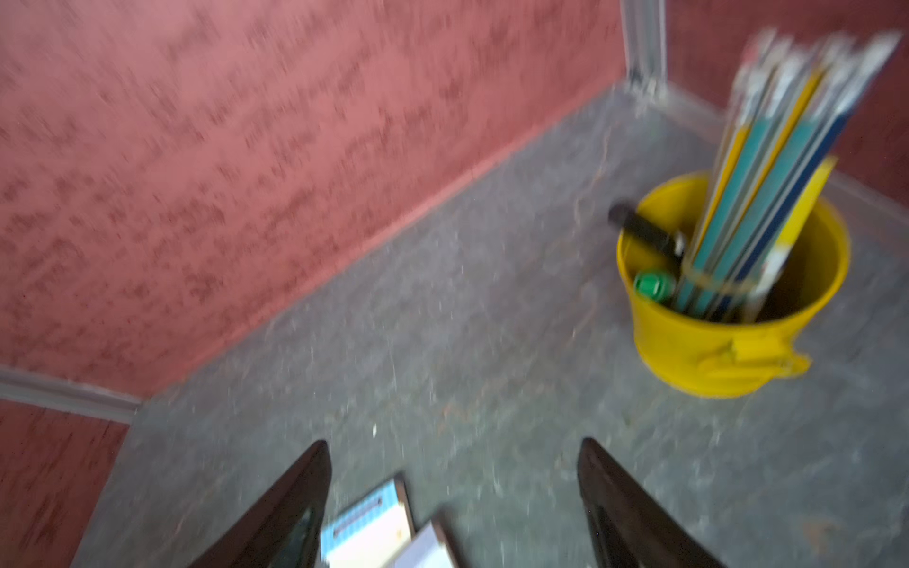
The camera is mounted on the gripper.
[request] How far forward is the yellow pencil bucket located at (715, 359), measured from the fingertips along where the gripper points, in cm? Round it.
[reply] roughly 8 centimeters
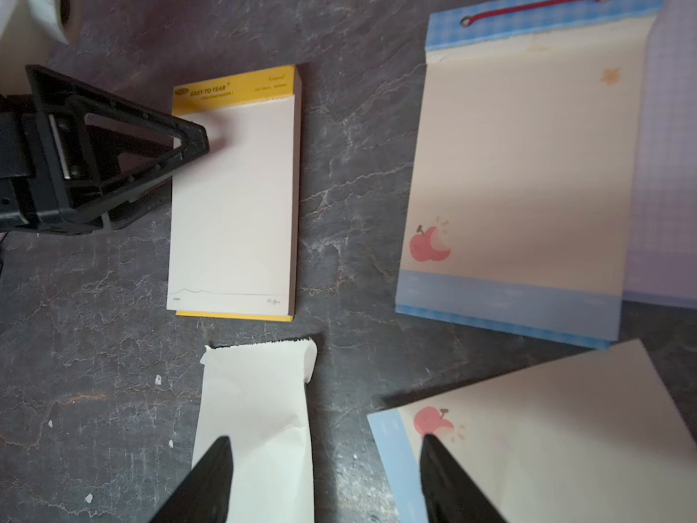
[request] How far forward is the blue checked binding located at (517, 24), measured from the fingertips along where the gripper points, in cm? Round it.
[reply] roughly 13 centimeters
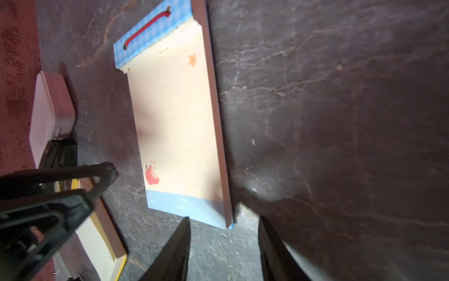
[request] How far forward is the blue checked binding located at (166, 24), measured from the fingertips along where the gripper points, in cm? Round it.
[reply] roughly 6 centimeters
